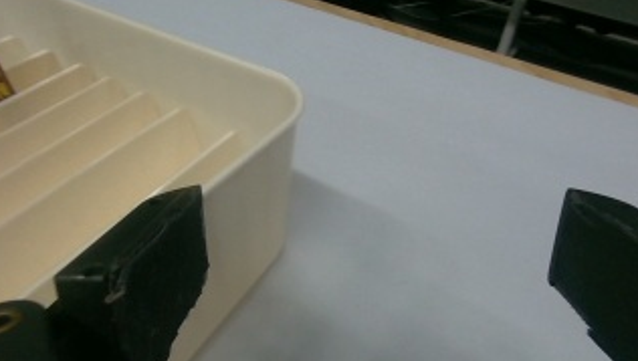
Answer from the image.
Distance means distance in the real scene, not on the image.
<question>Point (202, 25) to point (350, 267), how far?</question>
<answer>Somewhere around 29.3cm.</answer>
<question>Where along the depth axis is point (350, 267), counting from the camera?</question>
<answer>It's roughly 22.2cm from the lens.</answer>
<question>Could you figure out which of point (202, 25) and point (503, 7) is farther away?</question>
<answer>Point (503, 7), it's more distant.</answer>
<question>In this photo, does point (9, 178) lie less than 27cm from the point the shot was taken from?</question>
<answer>yes</answer>
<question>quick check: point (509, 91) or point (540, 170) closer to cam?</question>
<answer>Point (540, 170), I think.</answer>
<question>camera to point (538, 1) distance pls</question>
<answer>Point (538, 1) sits about 149.6cm away.</answer>
